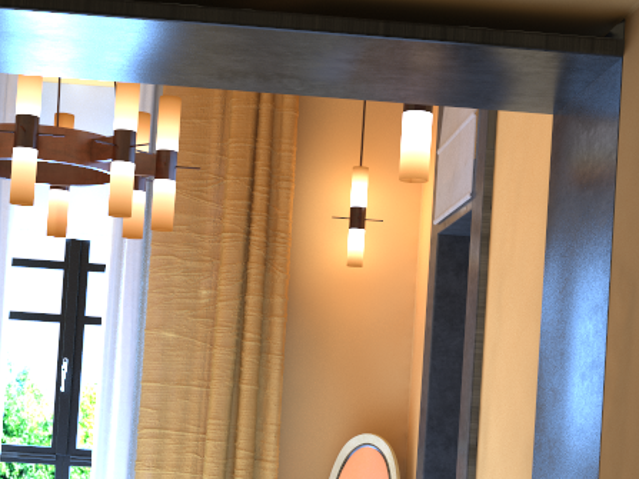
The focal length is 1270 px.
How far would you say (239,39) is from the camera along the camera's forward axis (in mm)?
2850

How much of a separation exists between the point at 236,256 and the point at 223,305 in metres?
0.27

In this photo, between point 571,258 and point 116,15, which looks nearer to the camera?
point 116,15

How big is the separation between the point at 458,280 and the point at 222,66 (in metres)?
3.31

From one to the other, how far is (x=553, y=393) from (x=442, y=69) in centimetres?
84

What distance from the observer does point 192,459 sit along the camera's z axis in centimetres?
668

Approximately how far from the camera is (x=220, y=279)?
6.73 meters

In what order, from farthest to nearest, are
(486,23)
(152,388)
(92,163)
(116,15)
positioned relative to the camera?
(152,388) → (92,163) → (486,23) → (116,15)

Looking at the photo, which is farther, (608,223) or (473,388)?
(473,388)

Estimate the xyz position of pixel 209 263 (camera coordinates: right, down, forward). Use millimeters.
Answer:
(-591, 132, 6801)

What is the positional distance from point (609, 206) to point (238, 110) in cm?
421

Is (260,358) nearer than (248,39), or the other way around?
(248,39)

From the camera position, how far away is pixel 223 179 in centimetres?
686

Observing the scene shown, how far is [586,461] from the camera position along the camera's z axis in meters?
2.80

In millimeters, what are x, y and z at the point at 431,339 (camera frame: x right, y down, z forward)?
(543, 489, 6180)

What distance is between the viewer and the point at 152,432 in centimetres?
667

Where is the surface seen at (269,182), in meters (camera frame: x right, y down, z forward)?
(-0.27, -0.30, 6.85)

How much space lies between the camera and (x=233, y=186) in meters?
6.78

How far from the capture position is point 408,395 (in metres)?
6.95

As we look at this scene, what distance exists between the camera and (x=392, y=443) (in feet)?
22.7

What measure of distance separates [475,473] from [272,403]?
1.86 metres

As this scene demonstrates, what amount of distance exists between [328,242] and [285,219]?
1.10 ft

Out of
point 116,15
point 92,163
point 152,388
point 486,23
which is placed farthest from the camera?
point 152,388
